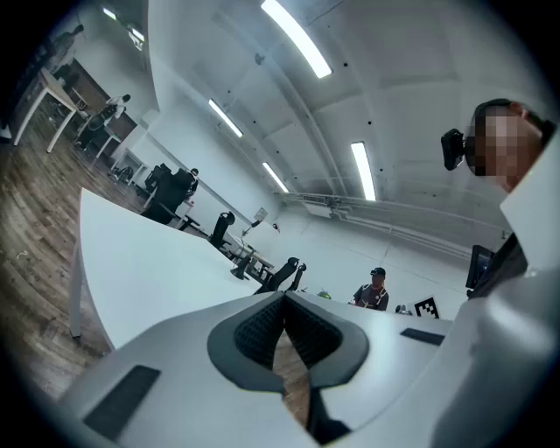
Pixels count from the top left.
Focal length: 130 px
Less than 0.2 m between the lens and the spot at pixel 193,292?

No.

From the camera's viewpoint, is the spot at pixel 360,226 closer in than the spot at pixel 248,213?

Yes.

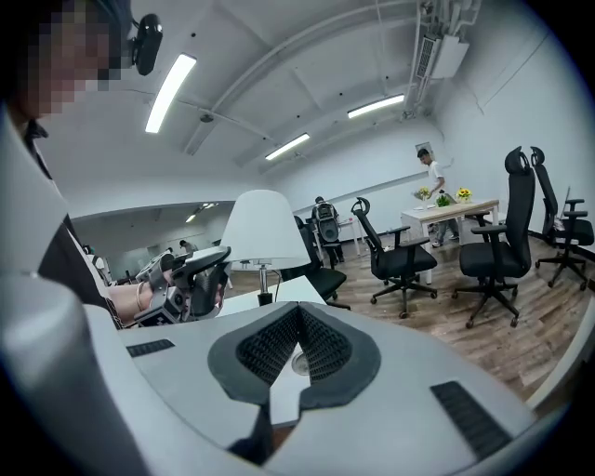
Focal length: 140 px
Less than 1 m between the lens and the spot at pixel 210,162?

No.

From the camera's viewpoint, is the spot at pixel 371,121 closer in than the spot at pixel 272,104?

No.

